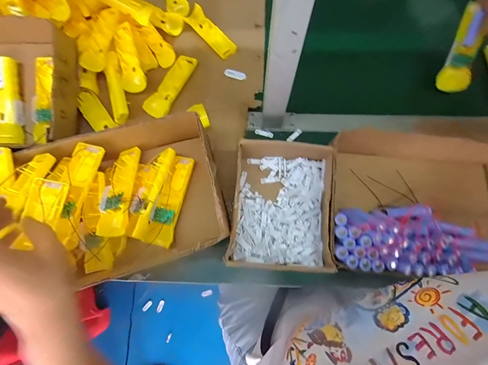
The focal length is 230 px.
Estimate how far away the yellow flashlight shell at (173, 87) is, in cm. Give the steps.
Edge pixels: (194, 58), (150, 115)
Actual size ≈ 15.5 cm
Size in pixels = sqrt((194 - 150)^2 + (115 - 58)^2) = 72 px
Depth = focal length * actual size / size in pixels = 230 * 15.5 / 72 = 49.5 cm
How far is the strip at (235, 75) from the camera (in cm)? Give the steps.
Edge pixels: (223, 71), (246, 77)
Actual size ≈ 5.3 cm
Size in pixels = sqrt((246 - 223)^2 + (77 - 71)^2) = 24 px
Depth = focal length * actual size / size in pixels = 230 * 5.3 / 24 = 50.8 cm
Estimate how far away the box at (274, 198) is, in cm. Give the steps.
Edge pixels: (281, 141), (281, 270)
Actual size ≈ 22.6 cm
Size in pixels = 270 - 141 = 129 px
Depth = focal length * actual size / size in pixels = 230 * 22.6 / 129 = 40.3 cm
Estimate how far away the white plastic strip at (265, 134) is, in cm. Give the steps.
Edge pixels: (254, 130), (273, 135)
Actual size ≈ 4.1 cm
Size in pixels = sqrt((273 - 254)^2 + (135 - 130)^2) = 20 px
Depth = focal length * actual size / size in pixels = 230 * 4.1 / 20 = 47.1 cm
